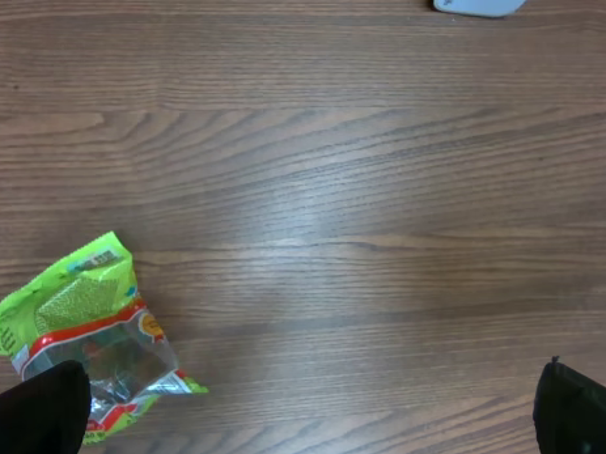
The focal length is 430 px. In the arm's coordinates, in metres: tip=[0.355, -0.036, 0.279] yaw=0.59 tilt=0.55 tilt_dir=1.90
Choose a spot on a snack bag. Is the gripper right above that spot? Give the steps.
Snack bag: pixel (76, 318)
Spot straight below the gripper: (255, 296)
Offset right in the image ≈ -0.131 m
Offset up in the image ≈ -0.014 m
Image right, in the arm's axes = (cos(yaw), sin(yaw)) = (cos(0.59), sin(0.59)) = (0.831, 0.556)
Image up, in the arm's axes = (-sin(yaw), cos(yaw)) = (-0.556, 0.831)
Move = offset right × image right + offset up × image up = -0.131 × (0.831, 0.556) + (-0.014) × (-0.556, 0.831) = (-0.101, -0.084) m
Target = tip + move = (0.355, -0.036) + (-0.101, -0.084) = (0.254, -0.120) m
Length of the move = √((-0.101)² + (-0.084)²) = 0.131 m
Lined up (within 0.02 m)? 0.131 ≥ 0.02, so no
